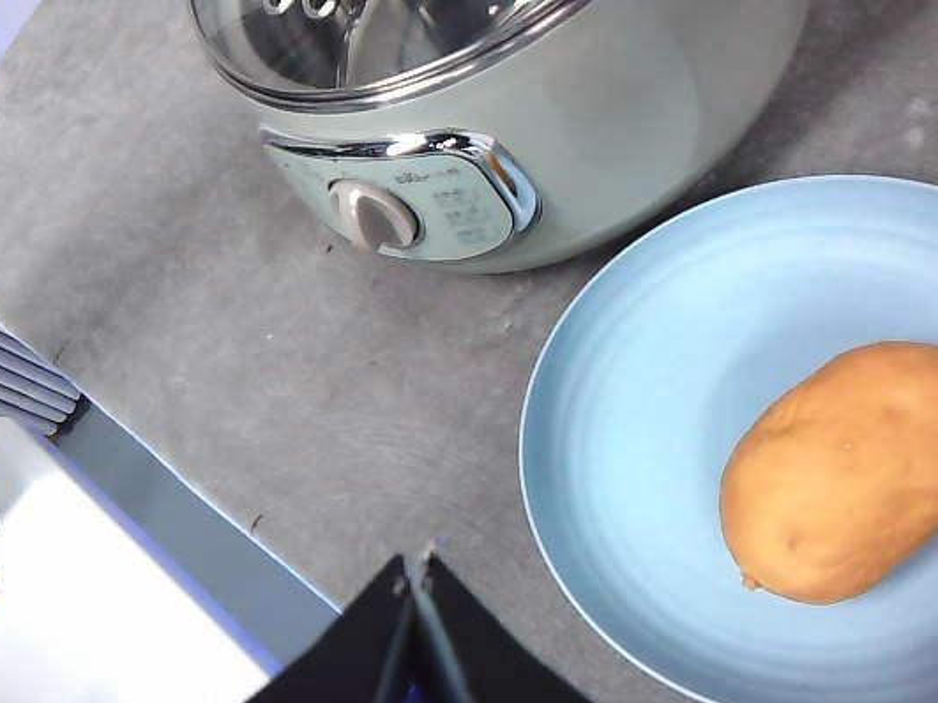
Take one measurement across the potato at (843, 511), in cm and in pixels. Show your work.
Real span ≈ 7.6 cm
Opposite edges: (843, 354), (843, 597)
Span in the image = 597 − 354 = 243 px
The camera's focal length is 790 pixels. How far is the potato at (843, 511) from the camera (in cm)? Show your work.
Distance from the camera = focal length × real span / span in the image = 790 × 7.6 / 243 = 24.7 cm
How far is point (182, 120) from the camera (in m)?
0.553
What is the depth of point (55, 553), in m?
0.457
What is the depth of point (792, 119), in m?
0.345
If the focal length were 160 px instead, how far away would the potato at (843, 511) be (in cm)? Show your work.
Distance from the camera = focal length × real span / span in the image = 160 × 7.6 / 243 = 5.0 cm
